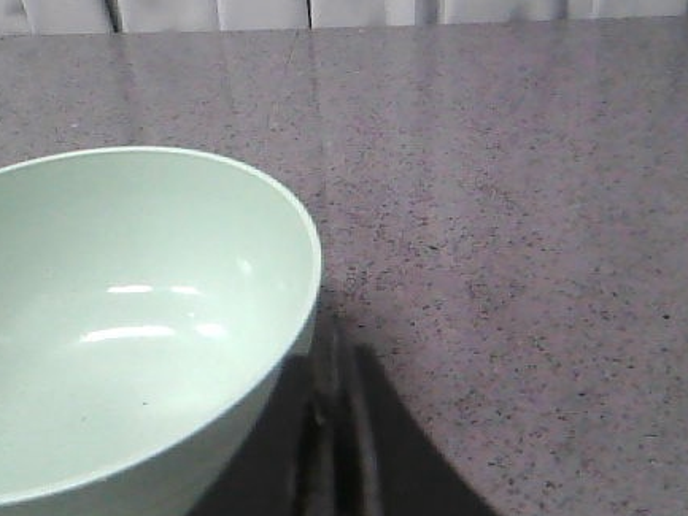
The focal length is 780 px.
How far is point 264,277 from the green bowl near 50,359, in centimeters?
Around 11.3 cm
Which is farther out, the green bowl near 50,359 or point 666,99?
Point 666,99
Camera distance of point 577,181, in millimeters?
Around 508 mm
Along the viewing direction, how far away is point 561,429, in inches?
Around 13.8 in
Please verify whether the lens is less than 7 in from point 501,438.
No
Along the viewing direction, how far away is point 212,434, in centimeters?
Around 23.8 cm
